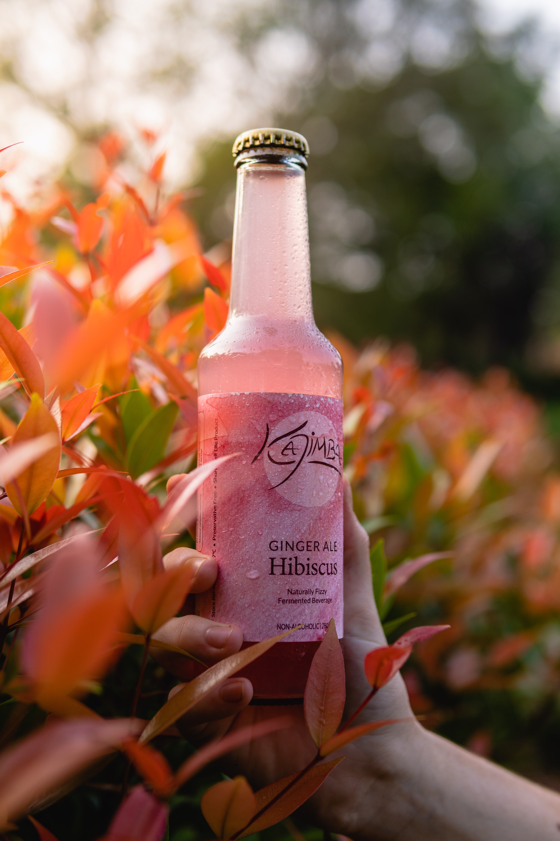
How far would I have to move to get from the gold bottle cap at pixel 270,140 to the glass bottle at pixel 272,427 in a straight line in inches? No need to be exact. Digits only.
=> 5
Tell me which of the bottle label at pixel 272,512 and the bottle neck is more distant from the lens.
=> bottle neck
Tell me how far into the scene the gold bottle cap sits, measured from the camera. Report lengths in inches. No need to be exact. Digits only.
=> 14
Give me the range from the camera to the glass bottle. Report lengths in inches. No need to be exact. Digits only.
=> 13
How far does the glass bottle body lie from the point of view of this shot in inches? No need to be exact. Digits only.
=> 14
